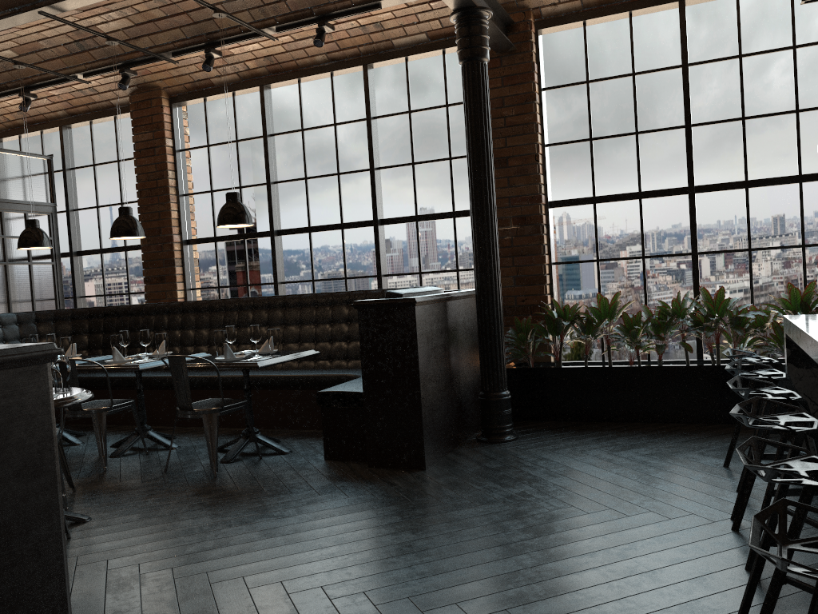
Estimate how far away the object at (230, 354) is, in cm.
538.5
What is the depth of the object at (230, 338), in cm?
565.6
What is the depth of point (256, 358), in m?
5.266
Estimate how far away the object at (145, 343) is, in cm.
596.0
